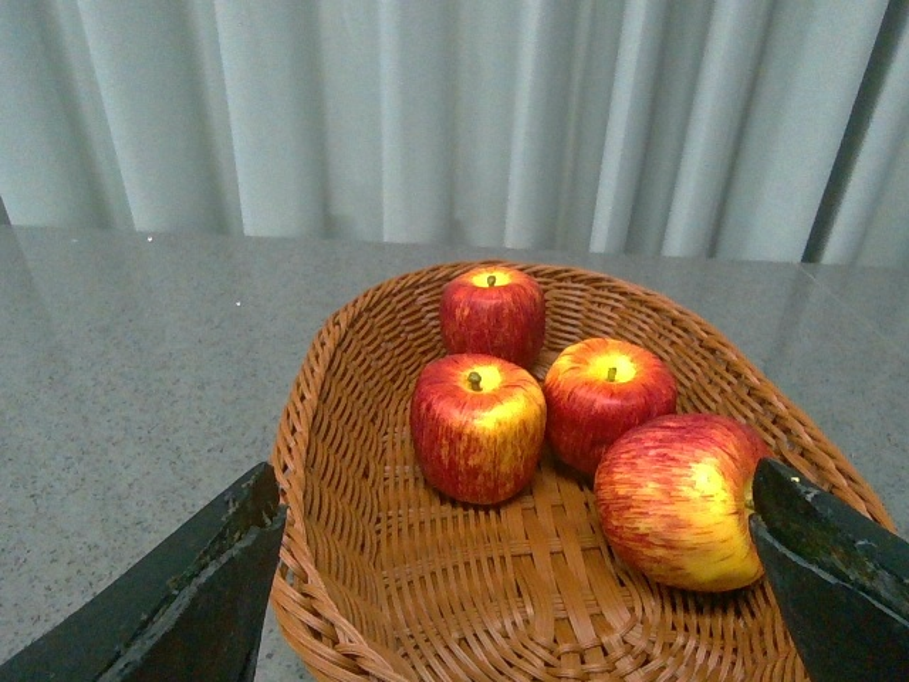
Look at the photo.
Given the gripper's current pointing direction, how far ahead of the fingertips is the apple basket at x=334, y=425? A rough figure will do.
approx. 15 cm
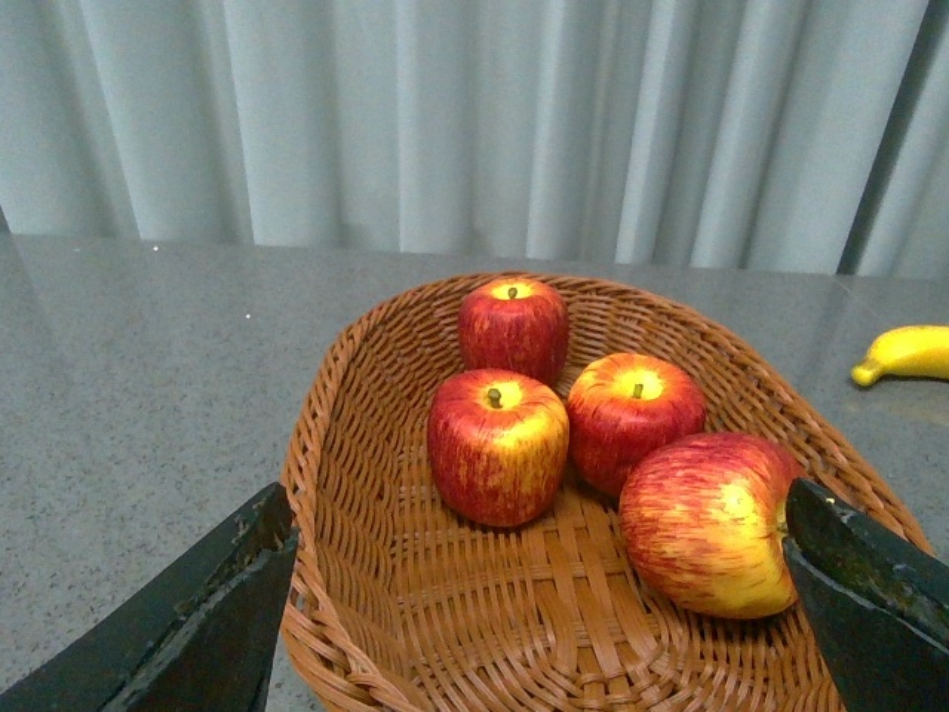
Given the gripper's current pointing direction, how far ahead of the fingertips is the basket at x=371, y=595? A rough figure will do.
approx. 8 cm
